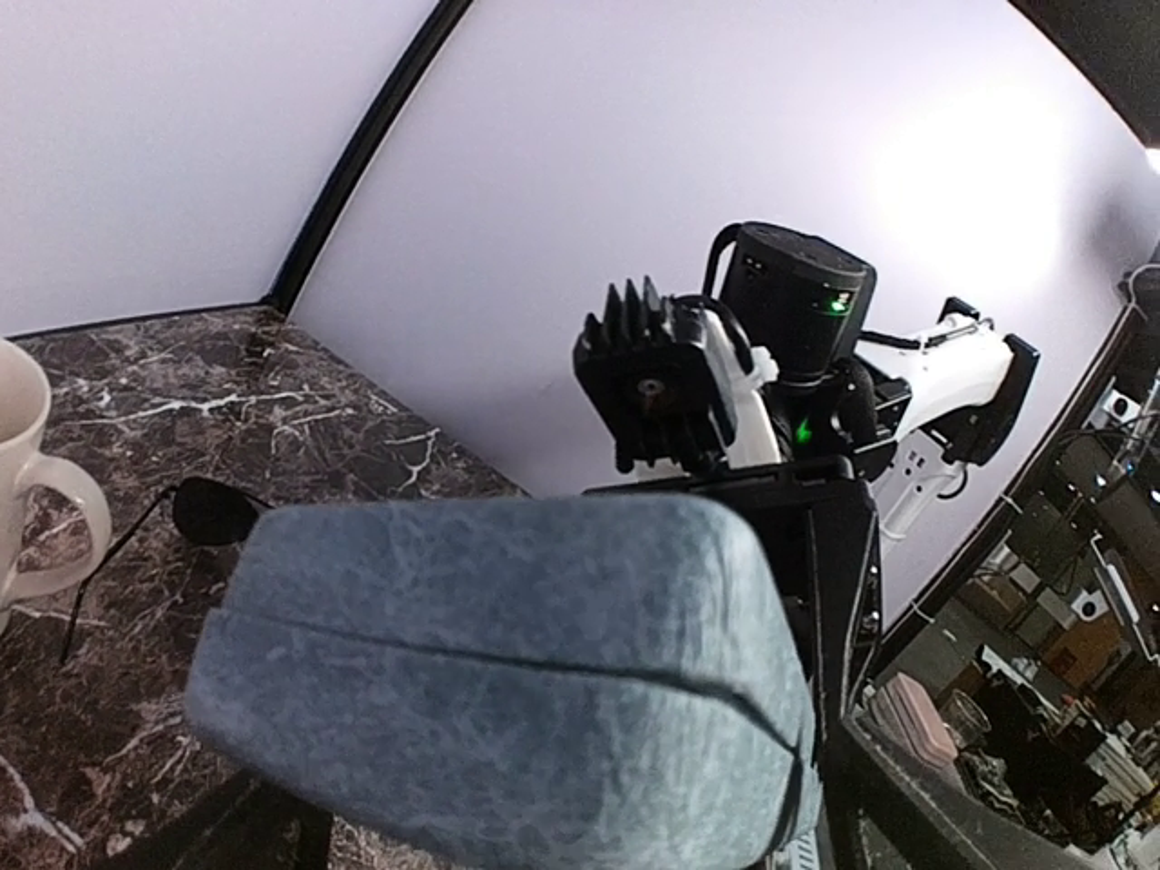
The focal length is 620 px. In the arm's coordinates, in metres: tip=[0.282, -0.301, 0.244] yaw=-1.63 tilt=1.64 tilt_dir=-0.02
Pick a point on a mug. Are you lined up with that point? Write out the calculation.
Mug: pixel (37, 472)
Going straight down, the gripper lands: below the picture
Gap right in the picture ≈ -0.186 m
Gap up in the picture ≈ 0.102 m
Picture right, in the arm's axes = (cos(yaw), sin(yaw)) = (cos(-1.63), sin(-1.63)) = (-0.059, -0.998)
Picture up, in the arm's axes = (-sin(yaw), cos(yaw)) = (0.998, -0.059)
Move = gap right × picture right + gap up × picture up = -0.186 × (-0.059, -0.998) + 0.102 × (0.998, -0.059) = (0.113, 0.180) m
Goal = tip + move = (0.282, -0.301) + (0.113, 0.180) = (0.395, -0.121) m
Length of the move = √(0.113² + 0.180²) = 0.213 m
Lined up (within 0.02 m)? 0.213 ≥ 0.02, so no
